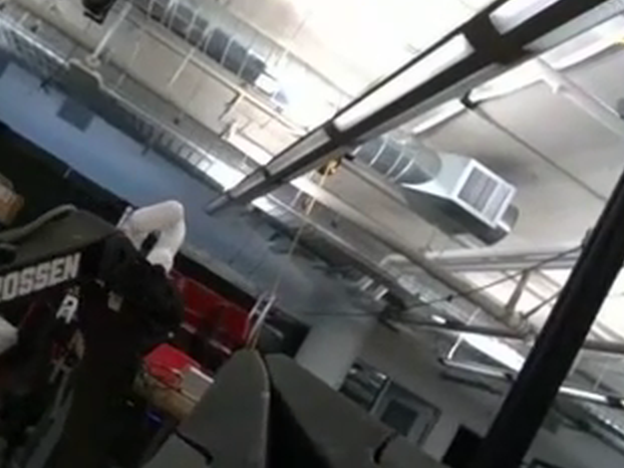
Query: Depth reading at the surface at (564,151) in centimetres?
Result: Approx. 368 cm
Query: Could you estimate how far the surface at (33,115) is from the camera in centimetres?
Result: Approx. 461 cm
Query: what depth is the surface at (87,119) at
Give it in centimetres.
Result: Approx. 477 cm
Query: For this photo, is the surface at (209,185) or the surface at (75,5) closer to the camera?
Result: The surface at (75,5)
